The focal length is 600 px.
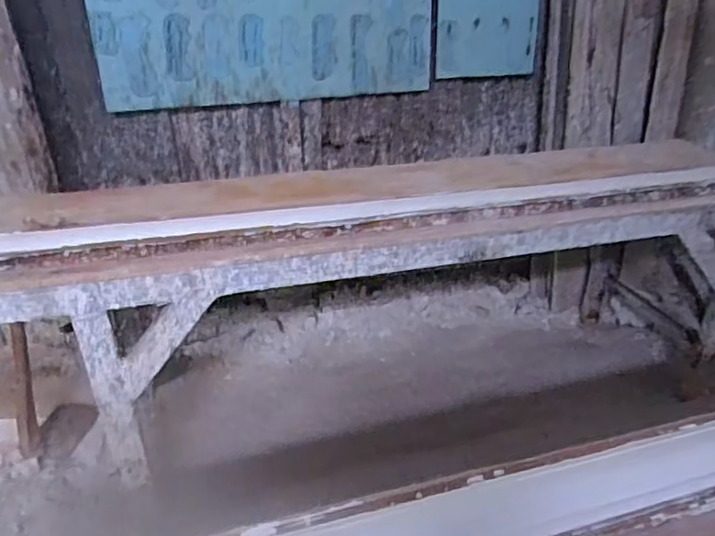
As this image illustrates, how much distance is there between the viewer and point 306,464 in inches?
72.51

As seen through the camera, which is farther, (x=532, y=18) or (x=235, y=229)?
(x=532, y=18)

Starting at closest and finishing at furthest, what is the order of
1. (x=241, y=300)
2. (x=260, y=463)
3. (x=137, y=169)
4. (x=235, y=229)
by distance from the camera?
(x=235, y=229)
(x=260, y=463)
(x=137, y=169)
(x=241, y=300)

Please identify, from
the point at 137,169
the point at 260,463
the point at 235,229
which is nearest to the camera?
the point at 235,229

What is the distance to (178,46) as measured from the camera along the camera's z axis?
206.2 centimetres

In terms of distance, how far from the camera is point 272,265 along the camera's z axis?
4.656 feet

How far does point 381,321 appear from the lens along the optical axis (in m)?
2.618

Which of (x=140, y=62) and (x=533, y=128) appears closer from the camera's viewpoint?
(x=140, y=62)

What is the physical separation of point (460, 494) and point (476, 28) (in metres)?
2.058

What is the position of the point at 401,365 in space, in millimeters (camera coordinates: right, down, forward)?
(176, 390, 2387)

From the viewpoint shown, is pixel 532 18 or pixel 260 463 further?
pixel 532 18

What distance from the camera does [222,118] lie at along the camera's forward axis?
2.281 m

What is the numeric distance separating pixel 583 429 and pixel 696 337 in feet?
1.984

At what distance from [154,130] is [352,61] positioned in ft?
2.556

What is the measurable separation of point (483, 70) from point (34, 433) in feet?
6.874

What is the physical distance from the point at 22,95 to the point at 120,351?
3.007 feet

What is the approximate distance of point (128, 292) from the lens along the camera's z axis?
1.337 m

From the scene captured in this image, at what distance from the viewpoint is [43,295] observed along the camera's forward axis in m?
1.289

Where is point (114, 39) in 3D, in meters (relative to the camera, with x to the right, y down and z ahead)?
(-0.811, -0.763, 1.995)

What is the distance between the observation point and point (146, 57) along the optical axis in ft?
6.682

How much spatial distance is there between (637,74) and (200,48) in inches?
67.97

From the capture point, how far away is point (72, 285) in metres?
1.304

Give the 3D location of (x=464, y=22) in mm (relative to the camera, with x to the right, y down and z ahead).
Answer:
(417, -952, 2321)
